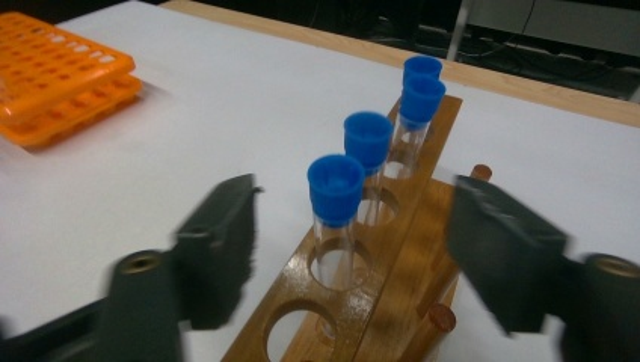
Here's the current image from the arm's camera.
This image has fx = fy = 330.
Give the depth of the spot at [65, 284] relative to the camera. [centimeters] 20.5cm
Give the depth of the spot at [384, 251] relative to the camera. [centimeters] 12.2cm
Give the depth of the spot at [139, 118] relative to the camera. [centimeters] 33.3cm
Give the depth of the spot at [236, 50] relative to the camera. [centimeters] 44.2cm
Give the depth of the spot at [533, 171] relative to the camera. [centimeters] 27.3cm
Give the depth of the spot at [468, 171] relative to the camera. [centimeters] 27.4cm
